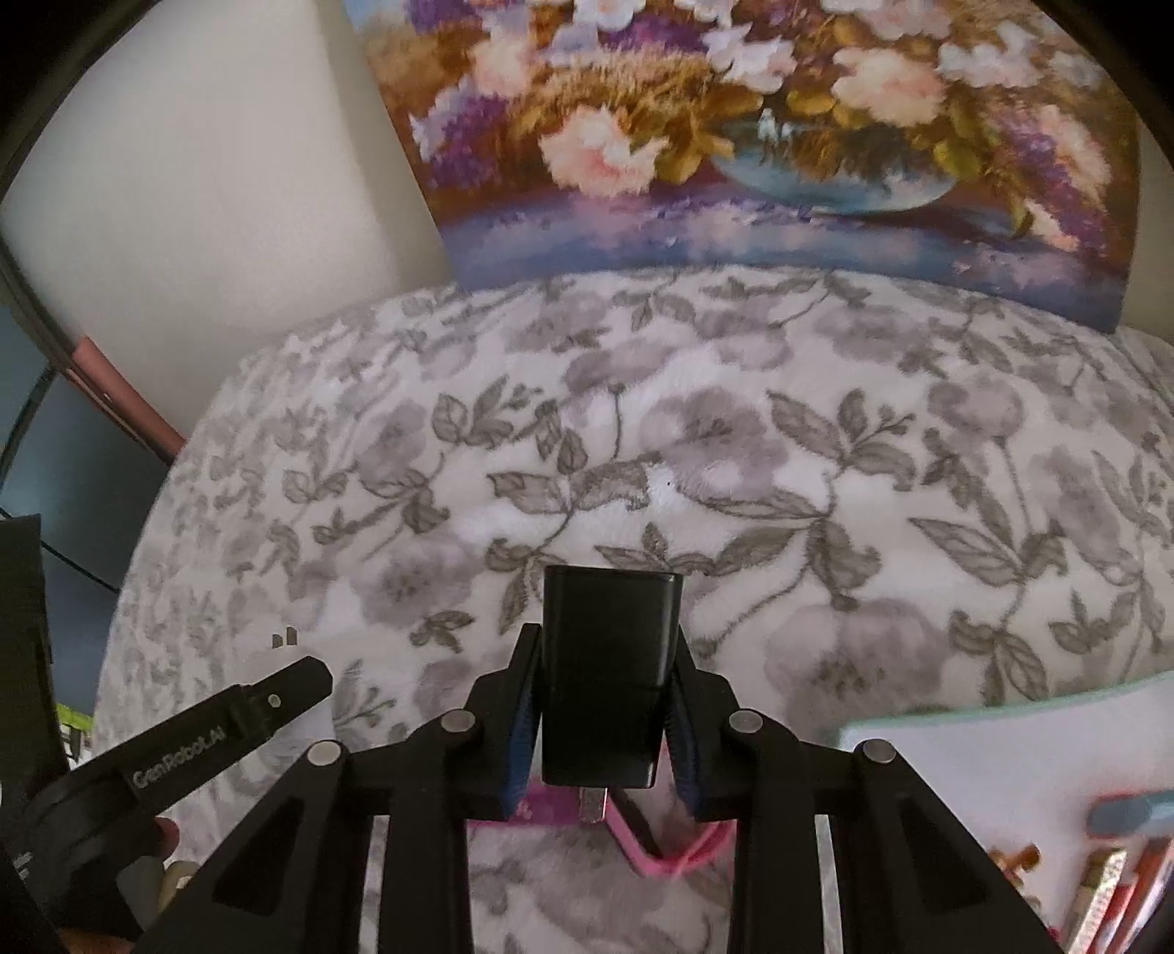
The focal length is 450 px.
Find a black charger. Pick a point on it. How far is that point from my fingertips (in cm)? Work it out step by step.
Where the fingertips would meet: at (598, 641), depth ≈ 12.9 cm
Black charger: at (609, 624), depth ≈ 9.5 cm
Forward = object depth − fingertip depth = 9.5 − 12.9 = -3.4 cm
Right of the fingertips ≈ 0.2 cm
Down from the fingertips ≈ -1.3 cm
Straight-line distance = √(forward² + right² + down²) = √((-3.4)² + 0.2² + (-1.3)²) = 3.6 cm
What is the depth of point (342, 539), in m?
0.252
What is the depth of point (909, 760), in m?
0.119
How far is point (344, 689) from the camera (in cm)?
20.2
